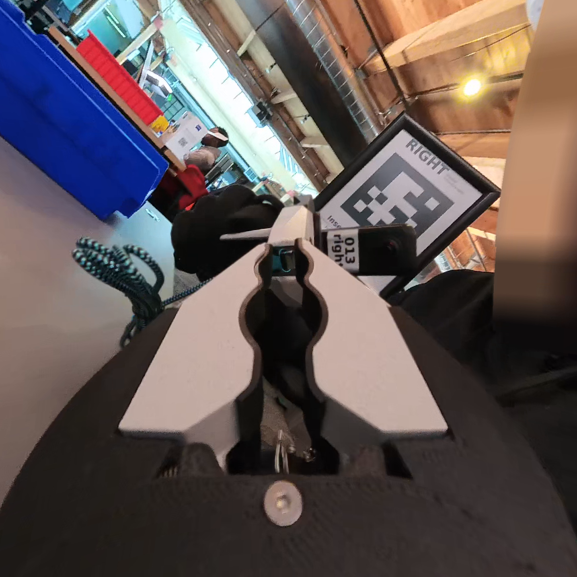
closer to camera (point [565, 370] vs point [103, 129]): point [565, 370]
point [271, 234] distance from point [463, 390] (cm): 11
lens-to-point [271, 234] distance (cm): 16
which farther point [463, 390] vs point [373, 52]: point [373, 52]
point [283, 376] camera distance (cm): 40
